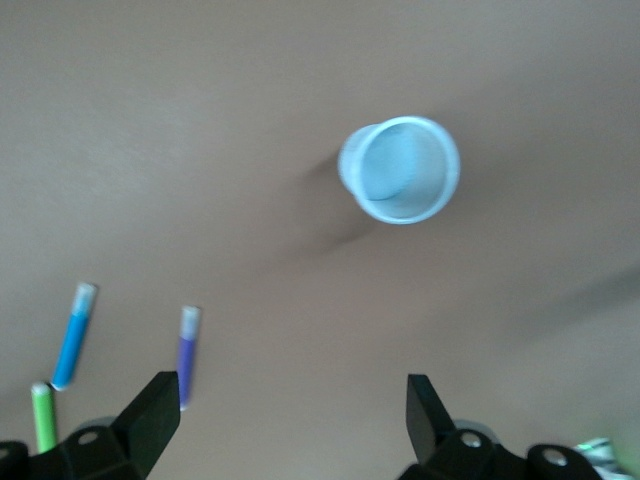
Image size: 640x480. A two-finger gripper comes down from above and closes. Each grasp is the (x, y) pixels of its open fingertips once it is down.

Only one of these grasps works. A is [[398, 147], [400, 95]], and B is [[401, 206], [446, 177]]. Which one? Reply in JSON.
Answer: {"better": "A", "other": "finger_hits_object"}

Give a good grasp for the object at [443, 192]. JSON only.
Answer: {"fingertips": [[385, 234], [388, 191]]}

